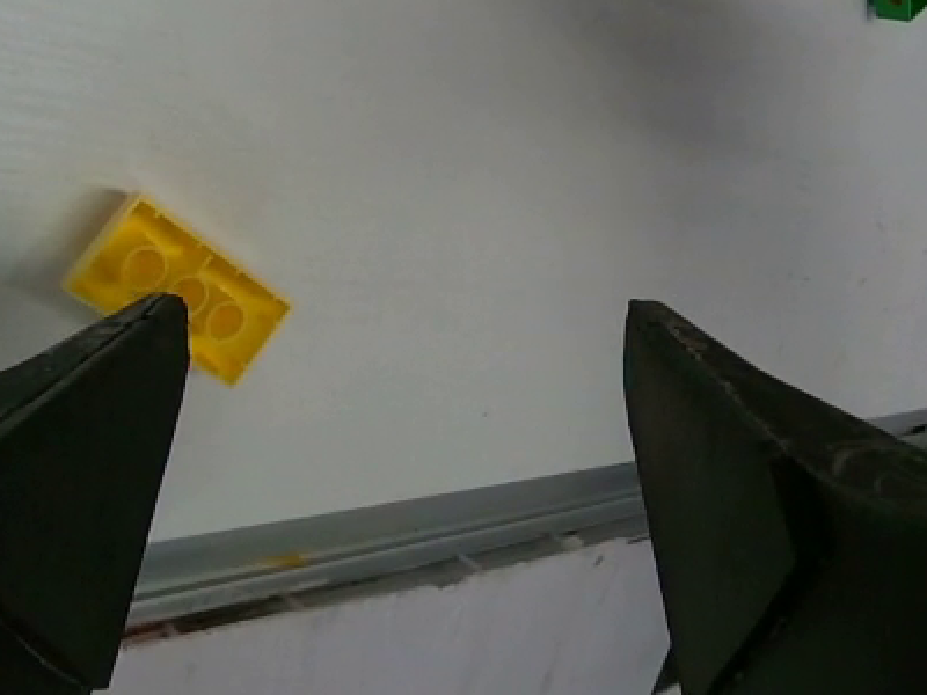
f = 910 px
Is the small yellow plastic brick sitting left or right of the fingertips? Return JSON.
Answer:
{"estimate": "left"}
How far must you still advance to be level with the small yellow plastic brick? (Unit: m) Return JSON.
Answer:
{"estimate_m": 0.065}
